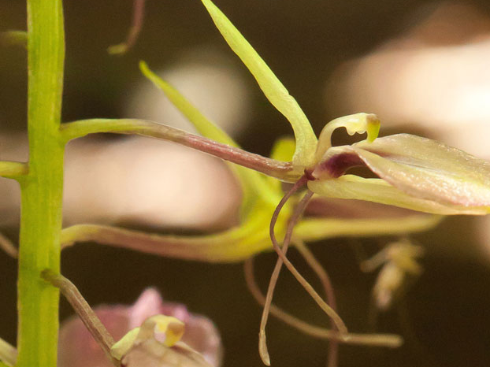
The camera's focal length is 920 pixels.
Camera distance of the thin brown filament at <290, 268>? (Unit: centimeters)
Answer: It's 4.3 centimeters away.
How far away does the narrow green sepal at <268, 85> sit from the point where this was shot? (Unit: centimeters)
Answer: About 4.4 centimeters.
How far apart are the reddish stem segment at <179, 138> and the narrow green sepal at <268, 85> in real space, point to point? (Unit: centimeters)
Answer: Roughly 0.5 centimeters in a straight line.
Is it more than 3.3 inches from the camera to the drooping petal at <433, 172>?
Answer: Nope
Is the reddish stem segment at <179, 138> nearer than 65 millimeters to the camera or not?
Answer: Yep
